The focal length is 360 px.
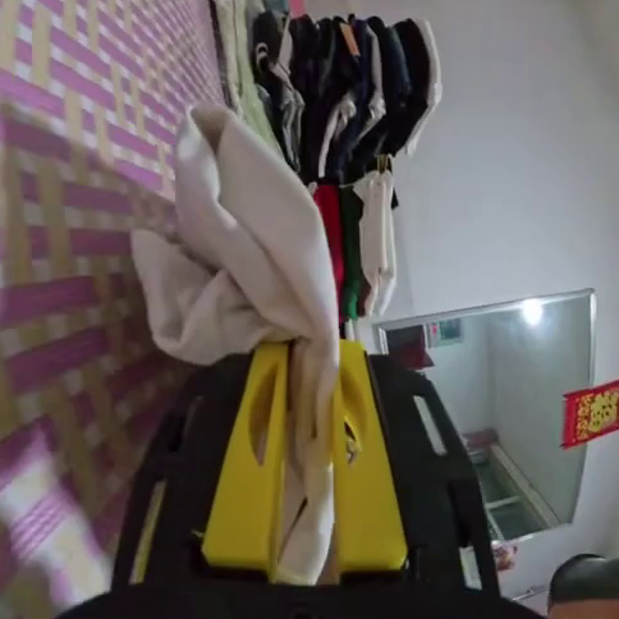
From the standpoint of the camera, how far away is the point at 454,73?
1899 mm

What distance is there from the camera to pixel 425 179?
200.6 cm

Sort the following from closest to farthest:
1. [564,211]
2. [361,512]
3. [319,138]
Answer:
1. [361,512]
2. [319,138]
3. [564,211]

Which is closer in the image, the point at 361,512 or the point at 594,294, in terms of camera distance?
the point at 361,512

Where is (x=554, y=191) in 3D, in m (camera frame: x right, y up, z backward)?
(1.540, 0.785, -1.911)

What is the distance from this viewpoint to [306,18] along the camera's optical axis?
30.21 inches

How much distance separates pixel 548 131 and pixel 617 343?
1.52 metres

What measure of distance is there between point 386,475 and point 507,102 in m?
2.57

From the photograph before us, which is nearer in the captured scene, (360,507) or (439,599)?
(439,599)

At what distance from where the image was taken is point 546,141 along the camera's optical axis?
1.87m

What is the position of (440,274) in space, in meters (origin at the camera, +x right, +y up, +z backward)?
(0.788, 0.221, -2.084)

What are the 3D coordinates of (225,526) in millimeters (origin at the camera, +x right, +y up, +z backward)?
(-17, -43, -62)

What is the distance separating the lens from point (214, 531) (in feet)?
0.20

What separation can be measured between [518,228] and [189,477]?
237.9cm

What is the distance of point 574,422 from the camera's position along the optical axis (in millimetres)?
1984

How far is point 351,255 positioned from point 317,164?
17.15 inches

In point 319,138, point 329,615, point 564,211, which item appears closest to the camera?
point 329,615

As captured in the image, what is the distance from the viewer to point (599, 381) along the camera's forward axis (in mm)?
2012

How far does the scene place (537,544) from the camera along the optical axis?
2.21 meters

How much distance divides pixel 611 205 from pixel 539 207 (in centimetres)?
61.1

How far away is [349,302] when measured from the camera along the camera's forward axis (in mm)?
945

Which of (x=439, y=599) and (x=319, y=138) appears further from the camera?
(x=319, y=138)
